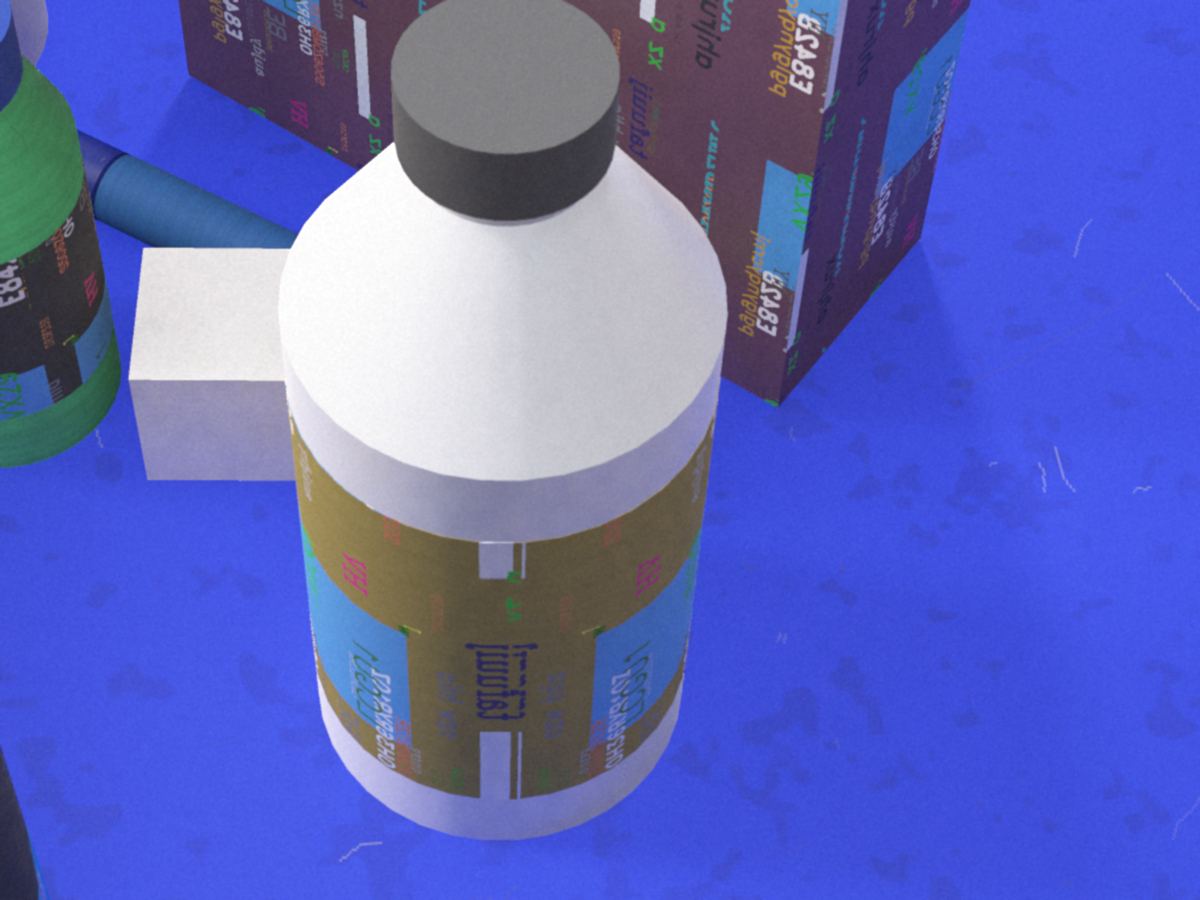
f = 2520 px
At what distance from the camera does point 575,669 appear?
Answer: About 39.4 centimeters
From the camera, how far is point 551,319?
Answer: About 34.1 centimeters
Give me the range from the camera to the bottle at 502,432.
Answer: About 34.6 centimeters
What's the depth of the cube at 211,365 in this frame?
Answer: About 45.5 centimeters
In this picture, how far from the camera is point 291,737?
Answer: About 44.6 centimeters
Give the depth of point 481,98 relative to the camera.
Answer: About 32.7 centimeters
How much further away from here is point 222,571 than point 589,348?
Answer: About 12.1 centimeters
How far does the camera sit from point 842,704?
Answer: About 45.4 centimeters
